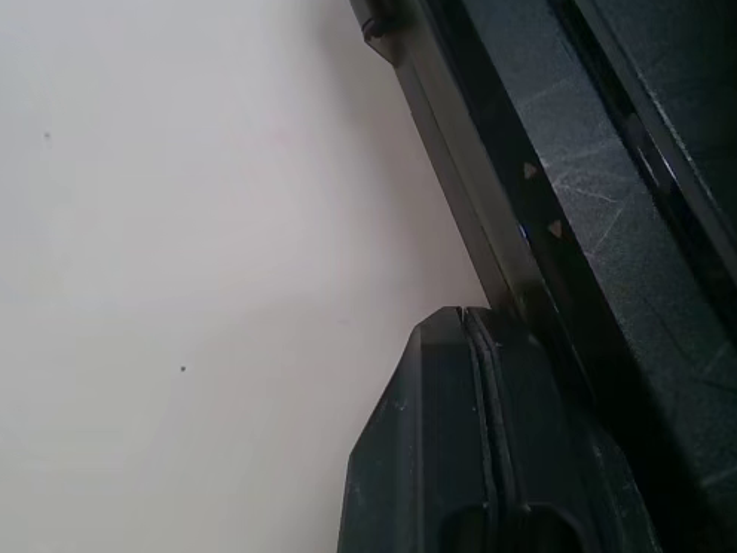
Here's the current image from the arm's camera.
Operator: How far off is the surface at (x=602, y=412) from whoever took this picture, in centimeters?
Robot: Looks like 7.0 centimeters.
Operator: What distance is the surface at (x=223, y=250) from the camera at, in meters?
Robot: It's 0.108 meters away.
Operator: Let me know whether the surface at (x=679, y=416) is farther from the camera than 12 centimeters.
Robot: No
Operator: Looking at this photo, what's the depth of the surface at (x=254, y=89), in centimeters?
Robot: Close to 12.0 centimeters.
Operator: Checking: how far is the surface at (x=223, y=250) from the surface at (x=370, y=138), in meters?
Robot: Just about 0.035 meters.
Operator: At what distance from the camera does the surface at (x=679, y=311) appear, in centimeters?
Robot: About 6.8 centimeters.
